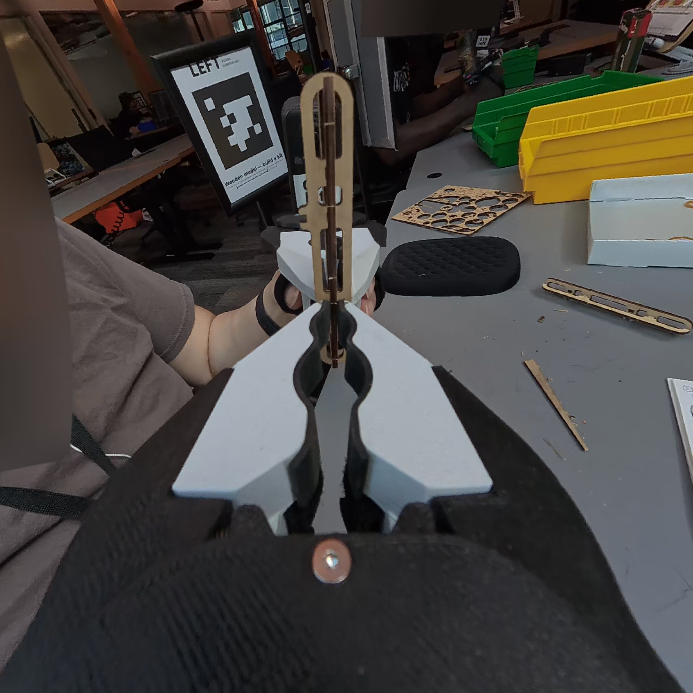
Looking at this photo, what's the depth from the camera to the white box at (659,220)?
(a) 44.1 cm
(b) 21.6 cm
a
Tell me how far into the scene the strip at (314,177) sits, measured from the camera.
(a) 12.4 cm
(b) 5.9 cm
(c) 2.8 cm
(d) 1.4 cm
a
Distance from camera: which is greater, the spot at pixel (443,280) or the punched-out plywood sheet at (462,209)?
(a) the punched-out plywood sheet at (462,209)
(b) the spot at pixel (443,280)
a
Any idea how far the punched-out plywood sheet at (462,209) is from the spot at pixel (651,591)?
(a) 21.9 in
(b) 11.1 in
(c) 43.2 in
a
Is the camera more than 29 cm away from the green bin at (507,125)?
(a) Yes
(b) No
a
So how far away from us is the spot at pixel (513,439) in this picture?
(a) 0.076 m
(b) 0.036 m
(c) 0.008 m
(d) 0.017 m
a
